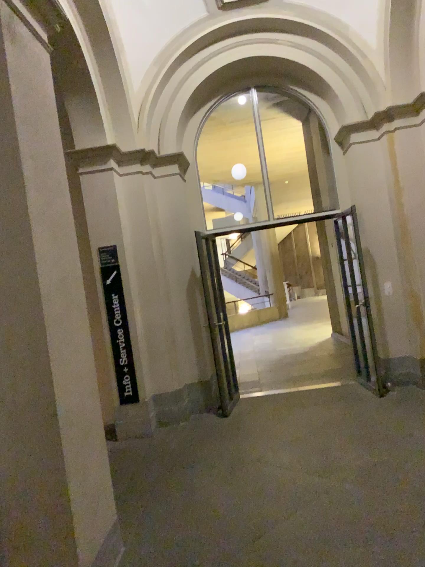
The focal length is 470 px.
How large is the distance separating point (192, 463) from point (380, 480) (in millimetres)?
1549

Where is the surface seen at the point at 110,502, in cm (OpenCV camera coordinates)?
(-53, 118, 246)

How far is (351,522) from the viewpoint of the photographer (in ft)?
8.93

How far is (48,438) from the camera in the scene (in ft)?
6.58

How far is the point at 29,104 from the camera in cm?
223

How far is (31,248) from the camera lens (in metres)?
2.03

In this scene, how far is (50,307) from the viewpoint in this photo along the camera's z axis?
6.80 ft

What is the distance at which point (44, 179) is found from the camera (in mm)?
2250

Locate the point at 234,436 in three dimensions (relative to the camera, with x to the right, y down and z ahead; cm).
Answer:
(22, 154, 455)

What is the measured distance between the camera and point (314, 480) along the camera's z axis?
10.9 ft

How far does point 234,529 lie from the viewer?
2.83m

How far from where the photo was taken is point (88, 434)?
2256mm

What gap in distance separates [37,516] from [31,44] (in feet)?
7.23

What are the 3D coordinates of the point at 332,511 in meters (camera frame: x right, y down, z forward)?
(0.74, 1.43, 2.87)

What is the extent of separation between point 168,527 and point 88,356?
129cm

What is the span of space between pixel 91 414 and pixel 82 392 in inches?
4.6
